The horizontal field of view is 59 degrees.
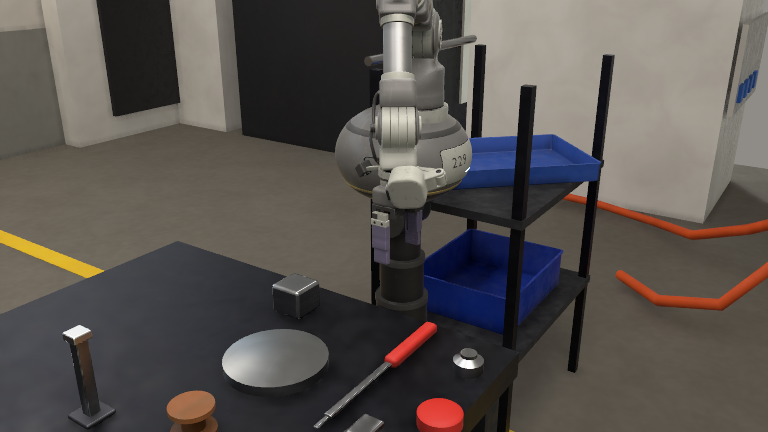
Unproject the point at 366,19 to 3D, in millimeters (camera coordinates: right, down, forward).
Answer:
(-127, -1427, 4964)

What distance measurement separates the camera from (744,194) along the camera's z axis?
14.967 feet

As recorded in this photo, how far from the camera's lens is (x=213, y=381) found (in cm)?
112.9

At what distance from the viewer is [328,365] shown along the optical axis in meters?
1.168

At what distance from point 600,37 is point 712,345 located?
6.697 feet

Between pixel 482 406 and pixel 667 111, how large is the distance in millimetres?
3377

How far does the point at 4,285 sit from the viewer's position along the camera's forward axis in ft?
10.907

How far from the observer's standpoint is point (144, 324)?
1303 millimetres

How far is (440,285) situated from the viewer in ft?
7.183

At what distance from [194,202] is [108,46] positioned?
2082 mm

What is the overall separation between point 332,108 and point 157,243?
2061mm

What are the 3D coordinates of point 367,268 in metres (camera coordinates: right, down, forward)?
(-0.084, 0.269, 3.500)

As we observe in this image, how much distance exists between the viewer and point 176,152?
5.529m

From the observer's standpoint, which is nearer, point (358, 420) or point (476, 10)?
point (358, 420)

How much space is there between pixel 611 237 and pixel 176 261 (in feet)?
9.540

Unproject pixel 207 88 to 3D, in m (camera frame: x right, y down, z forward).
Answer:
(-1.581, -1.142, 6.122)

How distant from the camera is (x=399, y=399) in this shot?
1.084 metres

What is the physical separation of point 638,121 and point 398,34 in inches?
130.54

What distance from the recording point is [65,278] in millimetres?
3395

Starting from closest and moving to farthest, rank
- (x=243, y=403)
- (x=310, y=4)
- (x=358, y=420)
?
(x=358, y=420), (x=243, y=403), (x=310, y=4)

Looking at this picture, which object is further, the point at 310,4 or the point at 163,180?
the point at 310,4

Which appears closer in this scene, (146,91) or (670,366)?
(670,366)

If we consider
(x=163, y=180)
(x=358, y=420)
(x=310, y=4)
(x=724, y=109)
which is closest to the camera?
(x=358, y=420)
